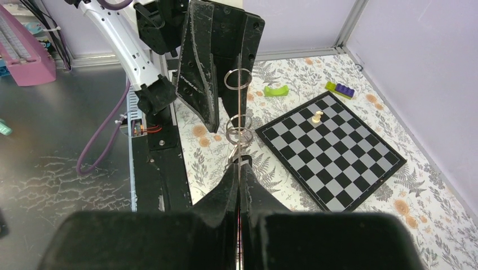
[request] Find the true width of the chessboard. Roughly is fine.
[reply] 0.31 m.
[request] Say the depth of the chessboard. Roughly is fine.
[reply] 0.66 m.
